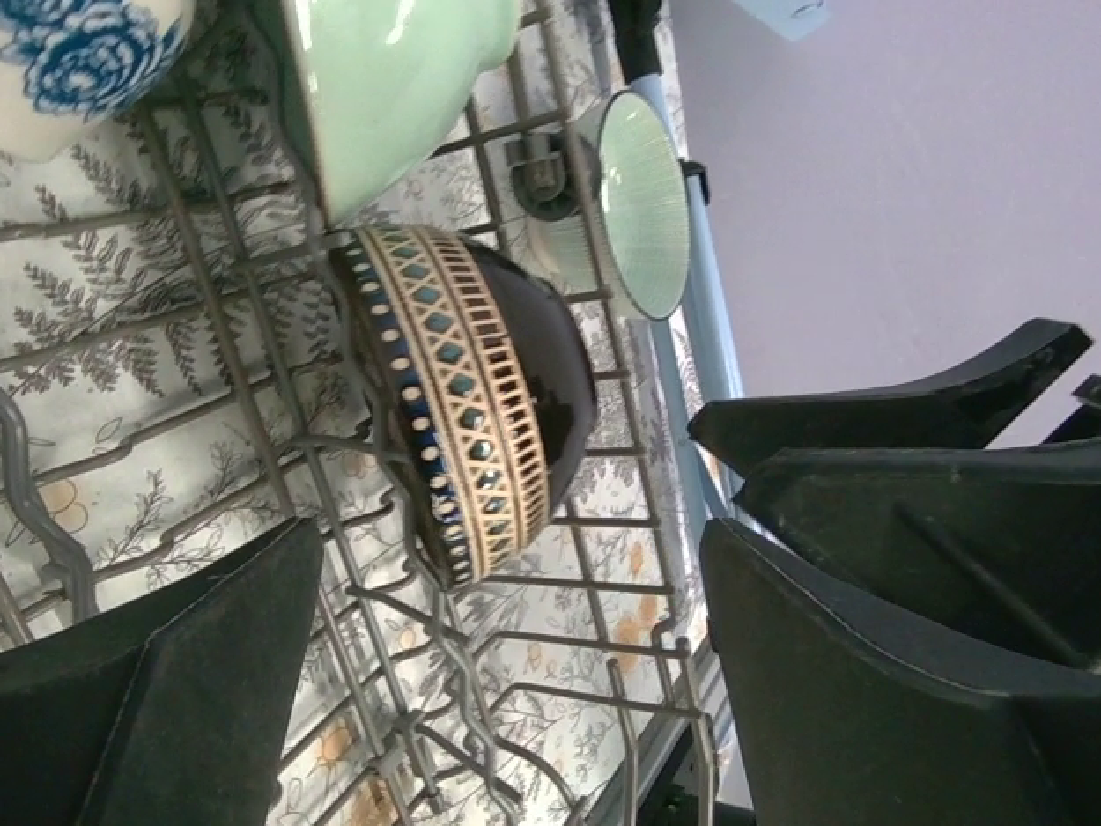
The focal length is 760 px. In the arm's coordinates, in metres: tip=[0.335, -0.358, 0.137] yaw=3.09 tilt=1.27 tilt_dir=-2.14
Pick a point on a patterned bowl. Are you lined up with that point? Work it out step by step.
Patterned bowl: at (467, 330)
Where the gripper would land if lowered straight down: (146, 521)
Gap right in the image ≈ 0.020 m
Gap up in the image ≈ 0.046 m
Image right, in the arm's axes = (cos(yaw), sin(yaw)) = (cos(3.09), sin(3.09)) = (-0.999, 0.052)
Image up, in the arm's axes = (-sin(yaw), cos(yaw)) = (-0.052, -0.999)
Move = gap right × image right + gap up × image up = 0.020 × (-0.999, 0.052) + 0.046 × (-0.052, -0.999) = (-0.022, -0.045) m
Goal = tip + move = (0.335, -0.358) + (-0.022, -0.045) = (0.313, -0.403) m
Distance to move = √((-0.022)² + (-0.045)²) = 0.050 m
Lined up (within 0.02 m)? 0.050 ≥ 0.02, so no
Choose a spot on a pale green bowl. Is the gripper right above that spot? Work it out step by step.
Pale green bowl: at (383, 60)
Where the gripper would land if lowered straight down: (146, 521)
Gap right in the image ≈ -0.011 m, ignoring height (the point only appears right of the landing spot because of the viewpoint)
Gap up in the image ≈ 0.101 m
Image right, in the arm's axes = (cos(yaw), sin(yaw)) = (cos(3.09), sin(3.09)) = (-0.999, 0.052)
Image up, in the arm's axes = (-sin(yaw), cos(yaw)) = (-0.052, -0.999)
Move = gap right × image right + gap up × image up = -0.011 × (-0.999, 0.052) + 0.101 × (-0.052, -0.999) = (0.006, -0.101) m
Goal = tip + move = (0.335, -0.358) + (0.006, -0.101) = (0.341, -0.459) m
Distance to move = √(0.006² + (-0.101)²) = 0.101 m
Lined up (within 0.02 m)? 0.101 ≥ 0.02, so no
